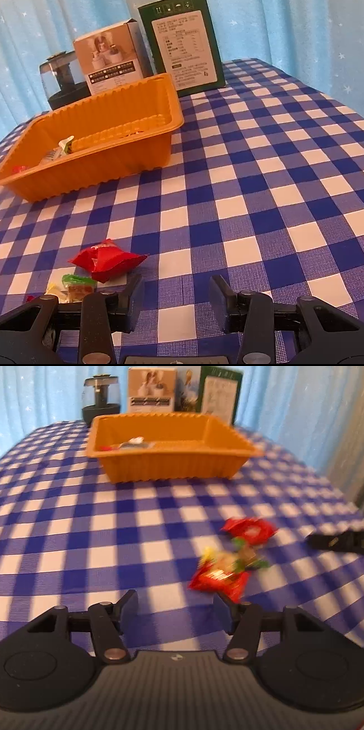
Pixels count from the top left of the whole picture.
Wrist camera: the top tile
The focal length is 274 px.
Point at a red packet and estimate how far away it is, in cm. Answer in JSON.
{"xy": [107, 258], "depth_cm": 20.6}
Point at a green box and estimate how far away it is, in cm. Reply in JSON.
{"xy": [184, 41], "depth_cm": 43.8}
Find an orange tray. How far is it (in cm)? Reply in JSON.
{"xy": [104, 166], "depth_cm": 31.9}
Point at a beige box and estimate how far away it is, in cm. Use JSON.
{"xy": [112, 56], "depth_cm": 52.1}
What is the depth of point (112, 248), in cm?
21.4
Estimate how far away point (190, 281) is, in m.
0.21
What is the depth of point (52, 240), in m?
0.29
